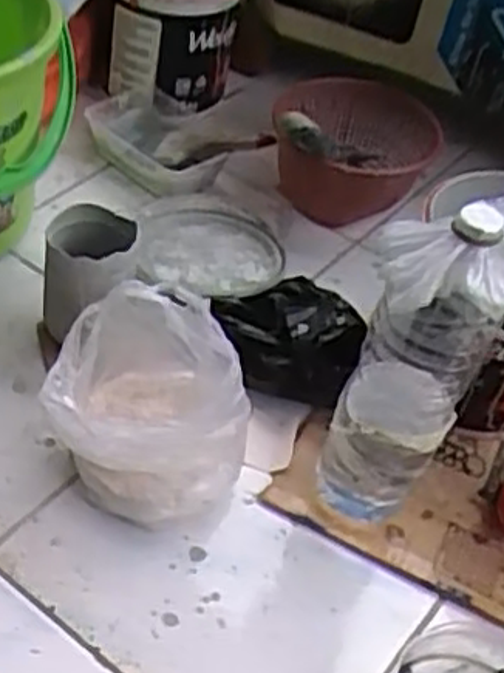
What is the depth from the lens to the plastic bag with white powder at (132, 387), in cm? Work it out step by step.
Opposite edges: (141, 281), (143, 525)
True span parallel to the image plane ≈ 20.3 cm
Span in the image = sqrt((143 - 141)^2 + (525 - 281)^2) = 244 px
Focal length ≈ 960 px
Depth = focal length * true span / span in the image = 960 * 20.3 / 244 = 79.9 cm
